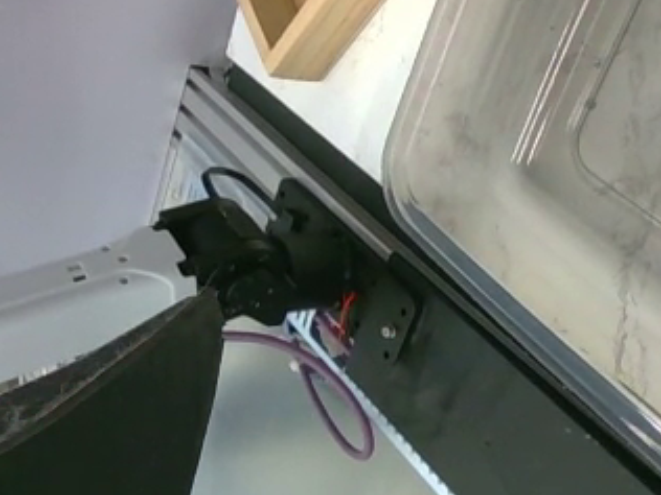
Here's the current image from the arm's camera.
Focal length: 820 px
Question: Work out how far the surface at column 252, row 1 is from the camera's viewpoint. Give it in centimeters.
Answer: 69.2 centimeters

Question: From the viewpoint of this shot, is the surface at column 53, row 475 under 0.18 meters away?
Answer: yes

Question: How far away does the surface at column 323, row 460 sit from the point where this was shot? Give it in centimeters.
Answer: 72.2 centimeters

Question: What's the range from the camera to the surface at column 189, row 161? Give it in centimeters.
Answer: 89.1 centimeters

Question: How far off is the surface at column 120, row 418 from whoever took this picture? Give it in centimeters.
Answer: 11.3 centimeters

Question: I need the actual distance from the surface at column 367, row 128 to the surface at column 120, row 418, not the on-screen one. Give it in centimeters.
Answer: 56.1 centimeters

